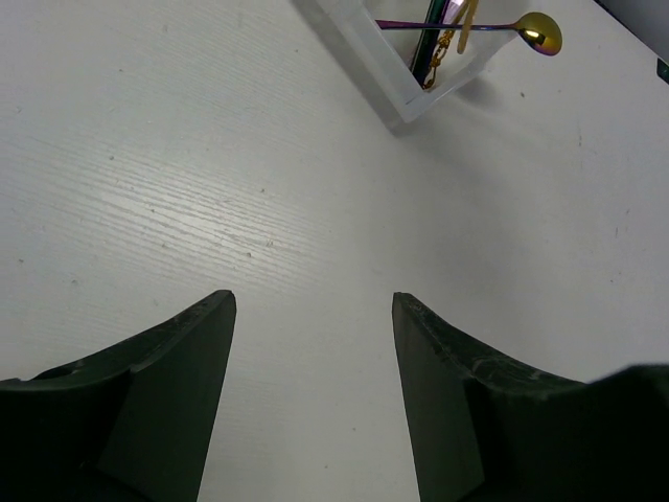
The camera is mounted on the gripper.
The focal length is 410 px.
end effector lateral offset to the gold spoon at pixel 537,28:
20.0 cm to the right
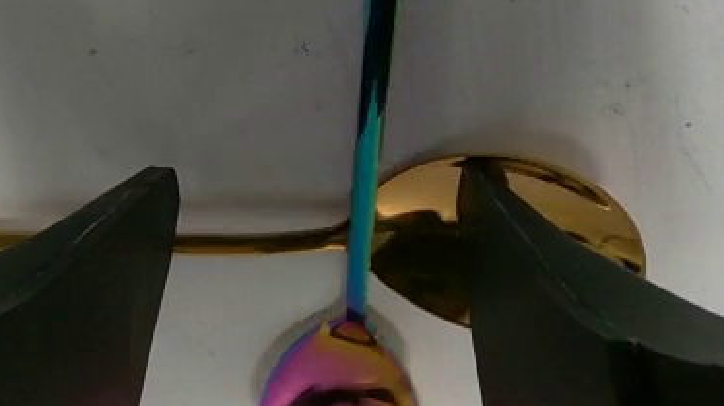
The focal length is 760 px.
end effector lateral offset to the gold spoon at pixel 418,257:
2.1 cm to the right
